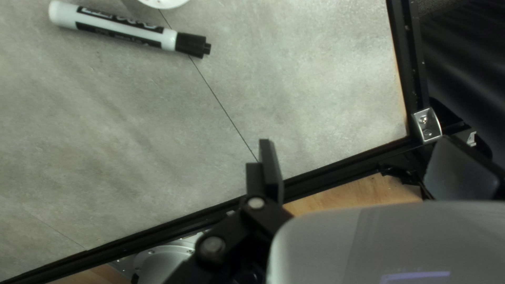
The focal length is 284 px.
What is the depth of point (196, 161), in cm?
30.6
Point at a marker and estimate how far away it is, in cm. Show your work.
Location: (131, 32)
Edge pixels: (126, 40), (131, 20)
Apparent size = √((131 − 126)² + (40 − 20)²) = 21 px
Real size ≈ 1.5 cm
Distance from the camera = focal length × real size / apparent size = 284 × 1.5 / 21 = 20.3 cm
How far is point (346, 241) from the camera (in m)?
0.07
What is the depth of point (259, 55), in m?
0.24
